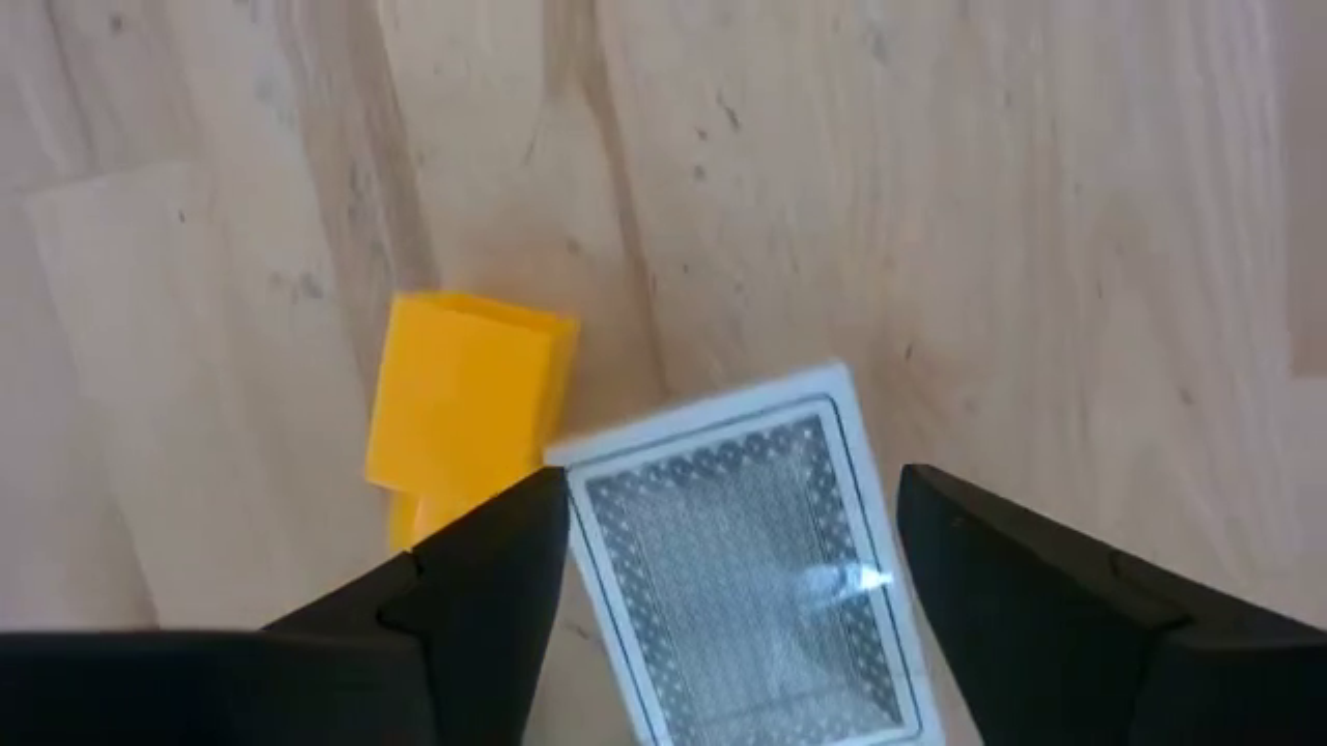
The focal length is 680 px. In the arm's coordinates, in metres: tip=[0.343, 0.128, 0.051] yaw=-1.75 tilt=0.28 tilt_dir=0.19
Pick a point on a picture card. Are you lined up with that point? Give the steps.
Picture card: at (749, 560)
Spot straight below the gripper: (733, 452)
Gap right in the image ≈ 0.004 m
Gap up in the image ≈ -0.024 m
Image right, in the arm's axes = (cos(yaw), sin(yaw)) = (cos(-1.75), sin(-1.75)) = (-0.178, -0.984)
Image up, in the arm's axes = (-sin(yaw), cos(yaw)) = (0.984, -0.178)
Move = gap right × image right + gap up × image up = 0.004 × (-0.178, -0.984) + (-0.024) × (0.984, -0.178) = (-0.024, 0.000) m
Target = tip + move = (0.343, 0.128) + (-0.024, 0.000) = (0.319, 0.128) m
Length of the move = √((-0.024)² + 0.000²) = 0.024 m
Lined up (within 0.02 m)? 0.024 ≥ 0.02, so no
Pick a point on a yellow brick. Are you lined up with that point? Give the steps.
Yellow brick: at (467, 405)
Spot straight below the gripper: (733, 452)
Gap right in the image ≈ -0.050 m
Gap up in the image ≈ 0.011 m
Image right, in the arm's axes = (cos(yaw), sin(yaw)) = (cos(-1.75), sin(-1.75)) = (-0.178, -0.984)
Image up, in the arm's axes = (-sin(yaw), cos(yaw)) = (0.984, -0.178)
Move = gap right × image right + gap up × image up = -0.050 × (-0.178, -0.984) + 0.011 × (0.984, -0.178) = (0.020, 0.047) m
Target = tip + move = (0.343, 0.128) + (0.020, 0.047) = (0.363, 0.175) m
Length of the move = √(0.020² + 0.047²) = 0.051 m
Lined up (within 0.02 m)? 0.051 ≥ 0.02, so no
